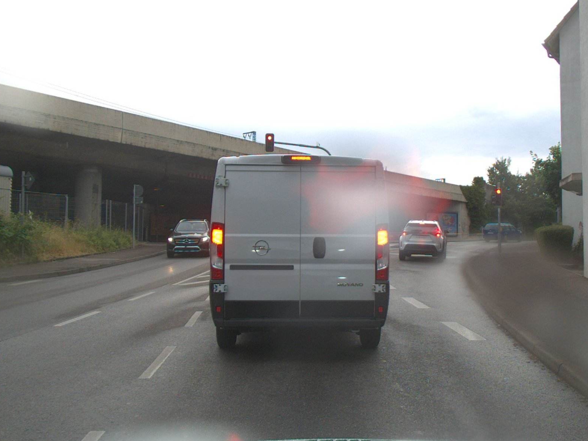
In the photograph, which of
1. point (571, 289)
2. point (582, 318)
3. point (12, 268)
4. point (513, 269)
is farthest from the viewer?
point (12, 268)

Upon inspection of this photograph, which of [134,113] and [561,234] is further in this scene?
[134,113]

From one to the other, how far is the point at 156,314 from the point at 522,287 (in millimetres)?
7589

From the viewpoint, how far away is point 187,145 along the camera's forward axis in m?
38.7

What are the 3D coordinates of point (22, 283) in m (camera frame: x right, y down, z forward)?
(-7.07, 1.56, 16.06)

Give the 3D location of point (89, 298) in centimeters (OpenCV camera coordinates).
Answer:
(-408, 149, 1225)

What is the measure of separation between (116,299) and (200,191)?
139ft

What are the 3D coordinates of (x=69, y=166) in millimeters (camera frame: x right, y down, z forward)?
(-14245, -3239, 38872)

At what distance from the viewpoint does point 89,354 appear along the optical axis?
7.14 metres

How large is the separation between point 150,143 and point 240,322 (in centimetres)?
3150

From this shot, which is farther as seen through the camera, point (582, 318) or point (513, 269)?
point (513, 269)

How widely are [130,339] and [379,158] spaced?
13.2ft

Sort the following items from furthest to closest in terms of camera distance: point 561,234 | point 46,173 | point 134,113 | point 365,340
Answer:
point 46,173 → point 134,113 → point 561,234 → point 365,340

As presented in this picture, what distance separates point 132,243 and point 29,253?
12.1 m

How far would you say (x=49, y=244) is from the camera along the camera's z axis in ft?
72.6

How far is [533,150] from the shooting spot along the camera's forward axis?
33.1m

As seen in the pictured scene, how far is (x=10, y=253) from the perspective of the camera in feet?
64.0

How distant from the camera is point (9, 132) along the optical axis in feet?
106

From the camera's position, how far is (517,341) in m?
7.83

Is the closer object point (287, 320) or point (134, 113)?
point (287, 320)

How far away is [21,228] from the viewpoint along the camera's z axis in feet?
73.7

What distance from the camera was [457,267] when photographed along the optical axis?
793 inches

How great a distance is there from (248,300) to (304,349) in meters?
0.80
